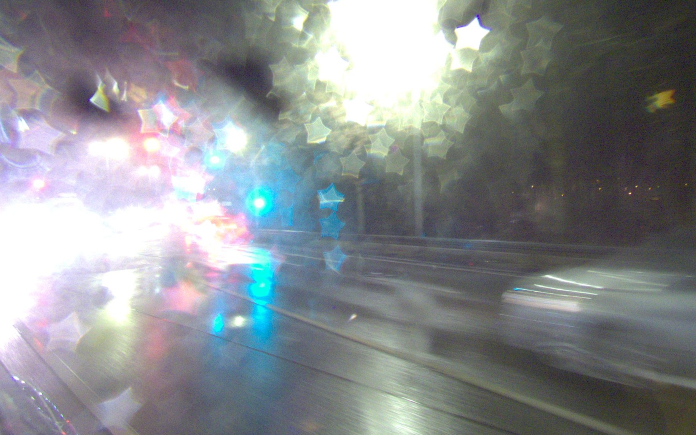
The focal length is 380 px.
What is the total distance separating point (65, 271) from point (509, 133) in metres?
19.7

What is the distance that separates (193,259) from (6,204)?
6892 cm

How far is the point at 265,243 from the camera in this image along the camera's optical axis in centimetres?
2364

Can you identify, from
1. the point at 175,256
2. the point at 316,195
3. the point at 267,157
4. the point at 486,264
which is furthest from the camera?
the point at 316,195

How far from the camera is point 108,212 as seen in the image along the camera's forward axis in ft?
156

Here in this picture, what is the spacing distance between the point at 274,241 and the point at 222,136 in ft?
27.1

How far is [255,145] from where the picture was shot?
26.5 m

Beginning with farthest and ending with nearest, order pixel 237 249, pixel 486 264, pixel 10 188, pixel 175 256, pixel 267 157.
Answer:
pixel 10 188 > pixel 267 157 > pixel 237 249 > pixel 175 256 > pixel 486 264

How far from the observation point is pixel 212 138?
25570mm

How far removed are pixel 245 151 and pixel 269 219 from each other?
12.9 metres

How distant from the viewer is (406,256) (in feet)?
44.5

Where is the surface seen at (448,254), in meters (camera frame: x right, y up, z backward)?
(3.35, -1.20, -12.79)

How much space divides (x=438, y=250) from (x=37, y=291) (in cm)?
1268

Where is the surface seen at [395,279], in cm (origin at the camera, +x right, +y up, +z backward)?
(118, -149, -955)

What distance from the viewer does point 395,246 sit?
1463cm

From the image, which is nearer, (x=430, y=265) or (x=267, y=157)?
(x=430, y=265)

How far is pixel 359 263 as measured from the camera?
13.1 m

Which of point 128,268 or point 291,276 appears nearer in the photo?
point 291,276

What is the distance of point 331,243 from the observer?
59.8 feet

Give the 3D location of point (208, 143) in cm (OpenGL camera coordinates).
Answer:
(-931, 480, -2557)

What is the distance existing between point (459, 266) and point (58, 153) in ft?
130

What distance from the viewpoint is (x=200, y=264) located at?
1346cm
